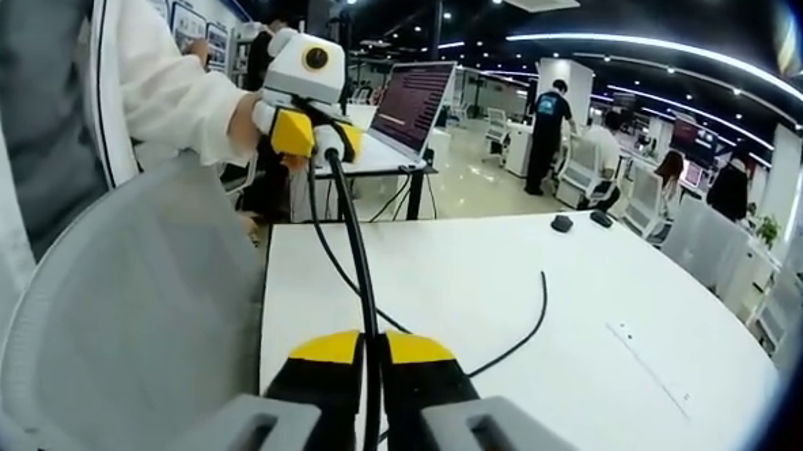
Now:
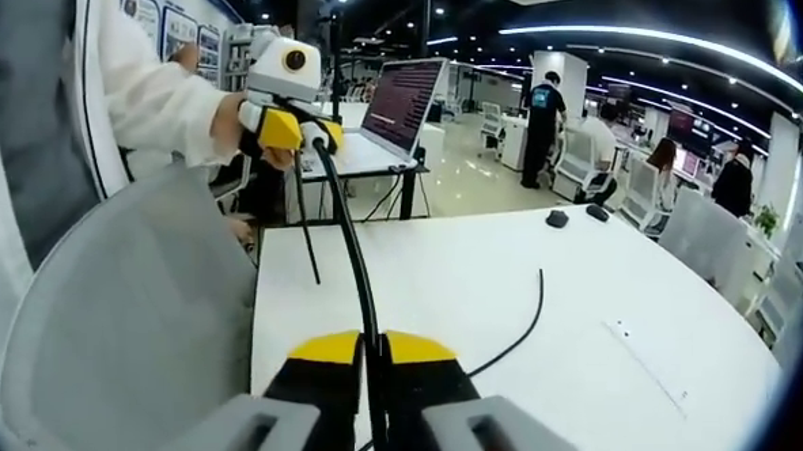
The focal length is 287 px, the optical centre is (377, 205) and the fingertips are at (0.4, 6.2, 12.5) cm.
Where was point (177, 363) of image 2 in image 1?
[184, 358]
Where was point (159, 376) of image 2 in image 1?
[165, 371]
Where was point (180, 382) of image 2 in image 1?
[186, 377]
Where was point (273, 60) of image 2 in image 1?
[293, 58]
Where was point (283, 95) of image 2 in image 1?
[302, 96]
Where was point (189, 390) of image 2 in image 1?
[195, 386]
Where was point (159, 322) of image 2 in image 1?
[166, 316]
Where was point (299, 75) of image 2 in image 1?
[320, 74]
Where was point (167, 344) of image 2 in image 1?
[175, 338]
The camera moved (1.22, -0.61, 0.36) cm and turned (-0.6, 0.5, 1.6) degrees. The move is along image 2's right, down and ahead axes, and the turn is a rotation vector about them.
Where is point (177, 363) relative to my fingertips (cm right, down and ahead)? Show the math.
Same point in image 1: (184, 358)
Lens distortion: too large to triangulate
Estimated depth ≈ 21.9 cm
Right of the camera ≈ -21.7 cm
Down from the camera ≈ 17.2 cm
From the fingertips = (right, down, depth) − fingertips = (-21.7, 17.2, 21.9) − (0.4, 6.2, 12.5) = (-22.1, 11.0, 9.4) cm
Would the fingertips close on that exact spot? no
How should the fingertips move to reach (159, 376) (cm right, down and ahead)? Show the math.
Same point in image 1: (165, 371)
Lens distortion: too large to triangulate
Estimated depth ≈ 18.6 cm
Right of the camera ≈ -22.0 cm
Down from the camera ≈ 17.4 cm
From the fingertips = (right, down, depth) − fingertips = (-22.0, 17.4, 18.6) − (0.4, 6.2, 12.5) = (-22.4, 11.2, 6.1) cm
Would the fingertips close on that exact spot? no
